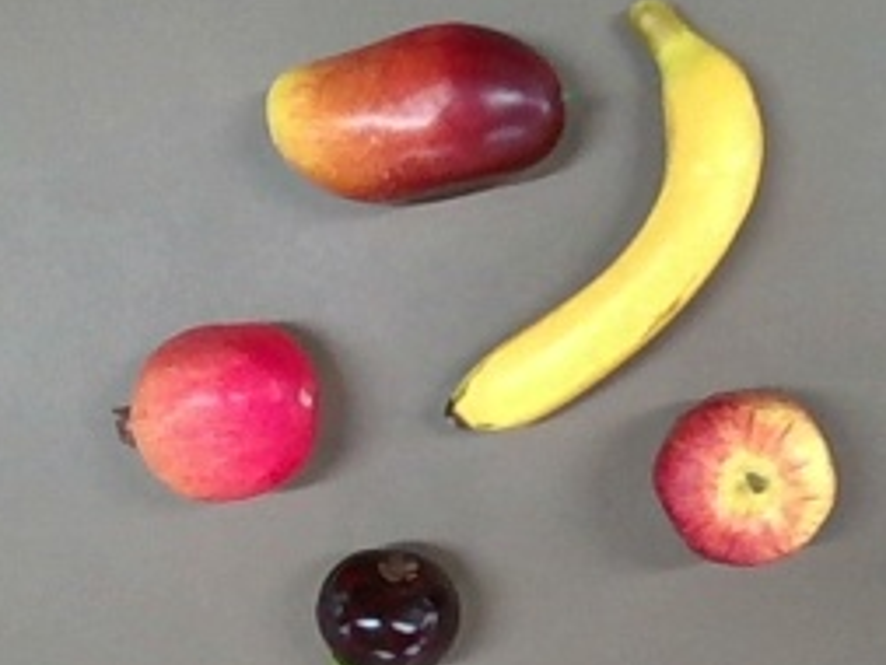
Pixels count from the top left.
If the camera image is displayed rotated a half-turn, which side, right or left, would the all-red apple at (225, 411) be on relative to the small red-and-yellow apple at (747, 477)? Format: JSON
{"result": "right"}
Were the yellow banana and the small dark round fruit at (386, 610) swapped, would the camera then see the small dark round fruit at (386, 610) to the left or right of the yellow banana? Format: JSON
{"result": "right"}
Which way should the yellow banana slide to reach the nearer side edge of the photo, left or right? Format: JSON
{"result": "right"}
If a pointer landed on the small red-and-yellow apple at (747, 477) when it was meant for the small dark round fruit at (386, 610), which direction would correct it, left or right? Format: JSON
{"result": "left"}
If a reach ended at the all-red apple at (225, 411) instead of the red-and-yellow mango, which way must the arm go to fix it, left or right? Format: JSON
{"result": "right"}
